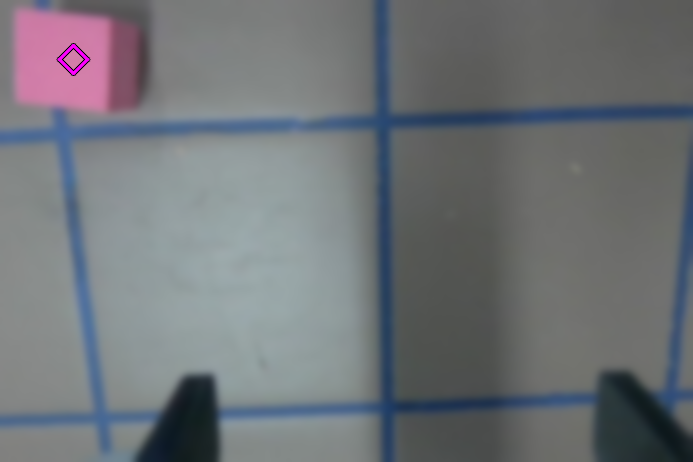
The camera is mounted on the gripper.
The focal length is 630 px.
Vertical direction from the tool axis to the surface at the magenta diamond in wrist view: Up
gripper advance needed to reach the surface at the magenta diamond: 26 cm
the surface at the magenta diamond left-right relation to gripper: Left
